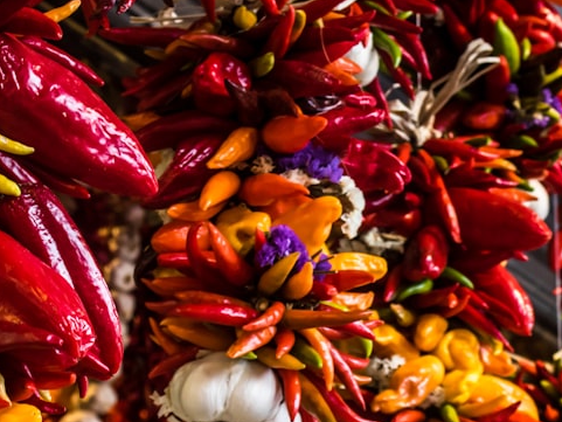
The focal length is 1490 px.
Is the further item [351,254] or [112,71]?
[112,71]

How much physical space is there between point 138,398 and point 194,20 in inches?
74.3

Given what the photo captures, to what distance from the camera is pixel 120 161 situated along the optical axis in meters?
1.07

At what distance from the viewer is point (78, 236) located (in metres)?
1.08

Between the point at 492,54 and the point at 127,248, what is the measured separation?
50.4 inches

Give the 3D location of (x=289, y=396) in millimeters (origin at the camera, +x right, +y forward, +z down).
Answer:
(7, 1312, 164)

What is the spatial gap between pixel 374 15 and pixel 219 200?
0.90ft

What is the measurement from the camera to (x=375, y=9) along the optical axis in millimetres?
1612

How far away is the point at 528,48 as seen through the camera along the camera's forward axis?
6.17ft

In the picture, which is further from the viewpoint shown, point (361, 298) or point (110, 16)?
point (110, 16)

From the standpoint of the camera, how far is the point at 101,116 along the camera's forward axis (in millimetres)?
1063

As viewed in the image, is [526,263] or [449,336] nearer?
[449,336]

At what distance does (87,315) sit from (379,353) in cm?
61

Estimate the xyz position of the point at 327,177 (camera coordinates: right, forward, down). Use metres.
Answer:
(0.04, 1.41, -0.03)

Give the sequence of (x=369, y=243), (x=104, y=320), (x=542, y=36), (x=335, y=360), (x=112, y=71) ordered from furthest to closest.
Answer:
(x=112, y=71) → (x=542, y=36) → (x=369, y=243) → (x=335, y=360) → (x=104, y=320)

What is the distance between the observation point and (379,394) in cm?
158

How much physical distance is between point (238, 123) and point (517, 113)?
544 mm

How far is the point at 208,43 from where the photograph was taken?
1439 millimetres

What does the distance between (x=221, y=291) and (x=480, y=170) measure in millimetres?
478

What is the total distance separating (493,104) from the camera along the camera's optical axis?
73.4 inches

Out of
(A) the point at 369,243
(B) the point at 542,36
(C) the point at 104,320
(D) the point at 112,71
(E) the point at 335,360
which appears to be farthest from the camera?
(D) the point at 112,71

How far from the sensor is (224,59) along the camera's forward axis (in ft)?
4.72

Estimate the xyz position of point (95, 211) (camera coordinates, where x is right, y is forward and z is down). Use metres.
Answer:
(-0.34, 2.75, 0.00)
